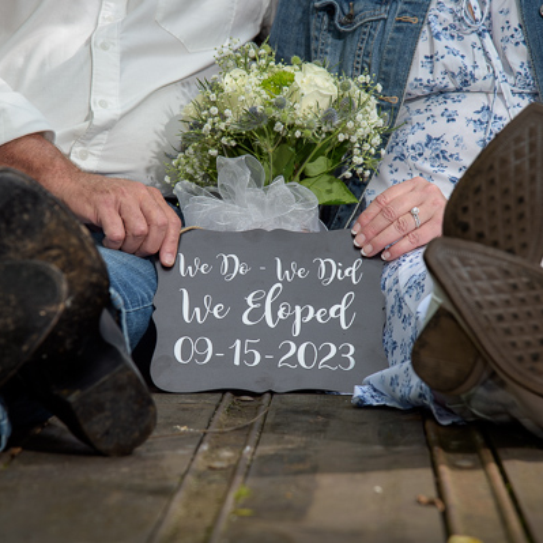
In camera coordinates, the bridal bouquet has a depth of 3.9 feet.
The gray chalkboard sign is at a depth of 4.0 feet.
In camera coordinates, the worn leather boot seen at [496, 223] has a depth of 3.0 feet.
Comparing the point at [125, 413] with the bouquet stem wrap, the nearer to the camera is the point at [125, 413].
